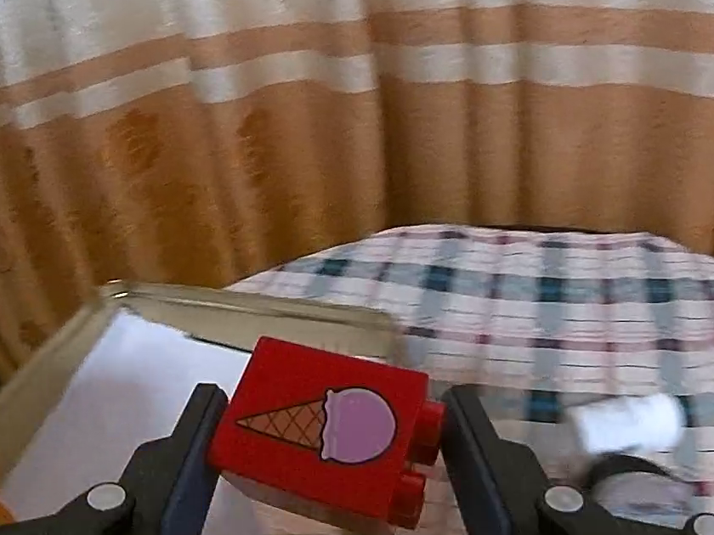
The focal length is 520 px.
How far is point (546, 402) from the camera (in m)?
0.268
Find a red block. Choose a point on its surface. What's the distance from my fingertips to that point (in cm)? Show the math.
Where the fingertips would meet: at (334, 406), depth ~ 12.9 cm
Red block: at (326, 429), depth ~ 9.8 cm
Forward = object depth - fingertip depth = 9.8 - 12.9 = -3.1 cm
Right of the fingertips ~ -0.2 cm
Down from the fingertips ~ -0.4 cm
Straight-line distance = sqrt(forward**2 + right**2 + down**2) = sqrt((-3.1)**2 + (-0.2)**2 + (-0.4)**2) = 3.1 cm
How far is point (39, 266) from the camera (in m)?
0.820
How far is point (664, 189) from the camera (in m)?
0.377
